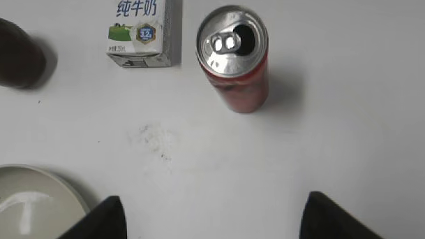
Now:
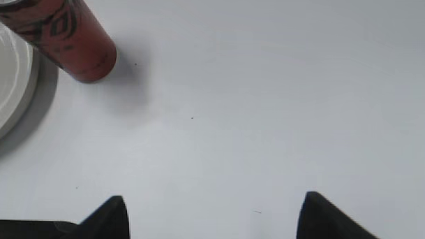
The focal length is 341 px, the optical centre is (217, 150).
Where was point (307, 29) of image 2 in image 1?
hidden
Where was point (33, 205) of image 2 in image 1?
out of view
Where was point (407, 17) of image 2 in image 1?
out of view
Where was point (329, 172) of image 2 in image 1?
out of view
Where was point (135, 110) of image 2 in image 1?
out of view
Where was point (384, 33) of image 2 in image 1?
out of view
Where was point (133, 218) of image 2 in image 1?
out of view
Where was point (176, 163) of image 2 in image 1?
out of view
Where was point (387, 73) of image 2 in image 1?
out of view
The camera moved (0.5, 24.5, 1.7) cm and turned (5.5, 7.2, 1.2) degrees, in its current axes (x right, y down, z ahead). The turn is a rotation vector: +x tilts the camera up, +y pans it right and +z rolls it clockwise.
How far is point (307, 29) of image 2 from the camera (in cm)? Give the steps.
Match in image 1: hidden, so can't triangulate
Estimated depth ≈ 35.4 cm
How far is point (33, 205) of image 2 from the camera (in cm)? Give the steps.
Match in image 1: out of view, so can't triangulate
Estimated depth ≈ 33.0 cm
